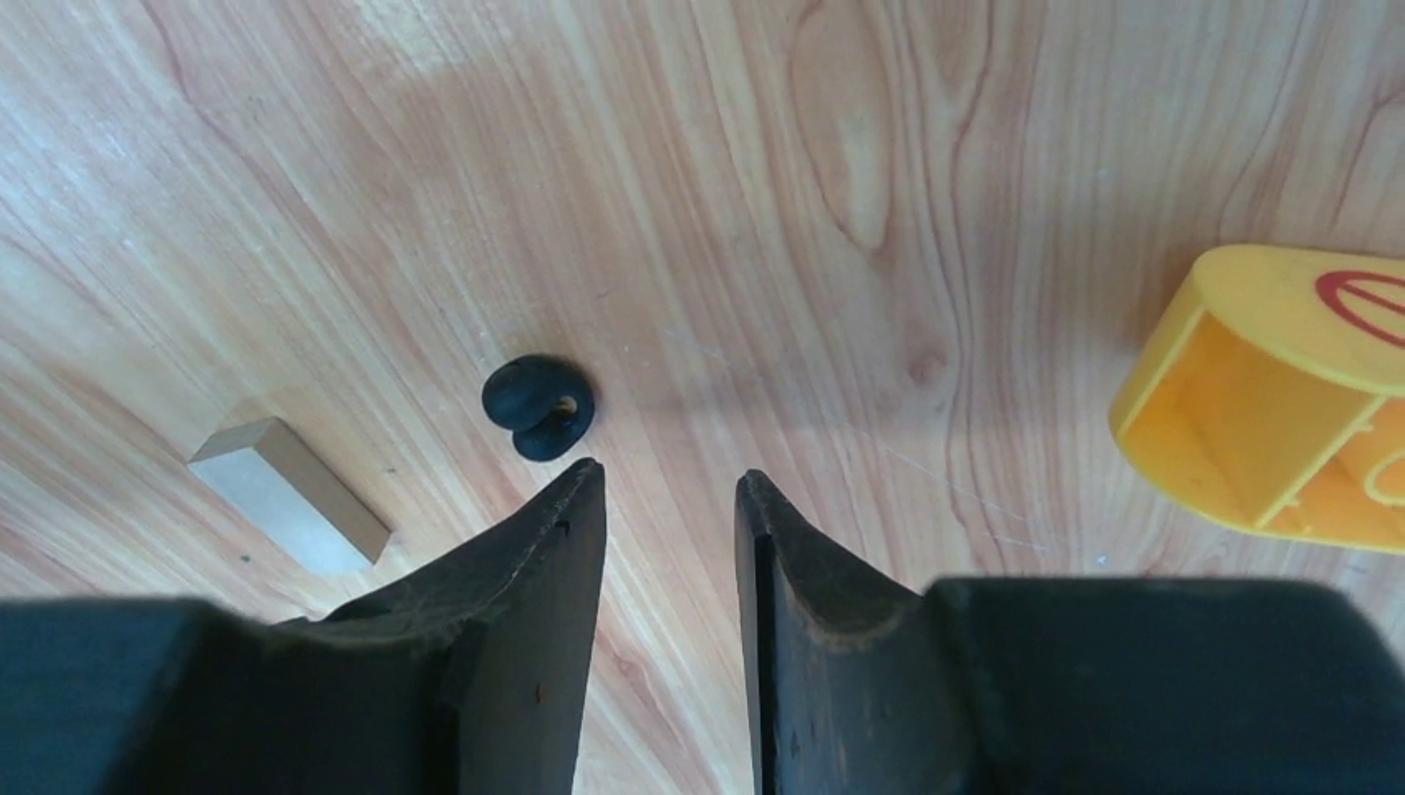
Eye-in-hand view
[request] Please say whether the black earbud seen at (539, 396) appears left or right of the small wooden block seen at (255, 462) in the photo.
[reply] right
[request] Please say whether the black earbud seen at (539, 396) is too wide for gripper fingers that open to 1cm.
[reply] yes
